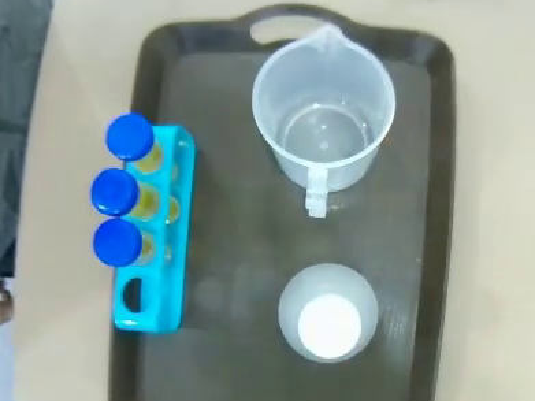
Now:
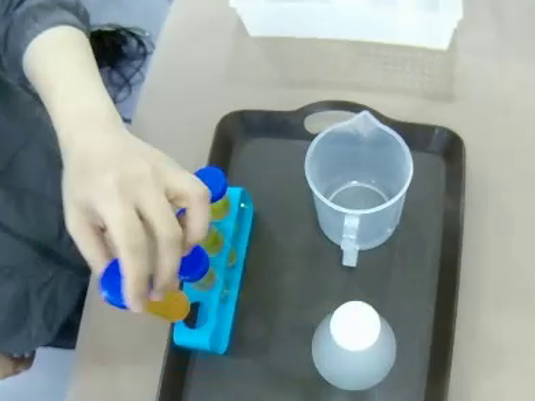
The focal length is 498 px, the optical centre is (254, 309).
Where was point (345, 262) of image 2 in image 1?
[312, 212]
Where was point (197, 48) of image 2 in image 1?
out of view
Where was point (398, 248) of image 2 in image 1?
[376, 185]
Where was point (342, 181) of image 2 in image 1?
[303, 103]
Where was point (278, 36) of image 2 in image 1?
out of view
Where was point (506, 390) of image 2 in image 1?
[505, 350]
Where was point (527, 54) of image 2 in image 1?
out of view
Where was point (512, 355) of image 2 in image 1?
[512, 309]
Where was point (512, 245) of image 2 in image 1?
[512, 177]
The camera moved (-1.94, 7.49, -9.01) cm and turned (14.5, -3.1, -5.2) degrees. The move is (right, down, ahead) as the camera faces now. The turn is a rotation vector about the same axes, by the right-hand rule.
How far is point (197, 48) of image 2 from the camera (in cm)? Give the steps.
In image 1: out of view, so can't triangulate
Depth by eye ≈ 63.0 cm
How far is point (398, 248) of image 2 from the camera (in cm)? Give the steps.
In image 1: (376, 185)
Lens distortion: too large to triangulate
Depth by eye ≈ 51.4 cm
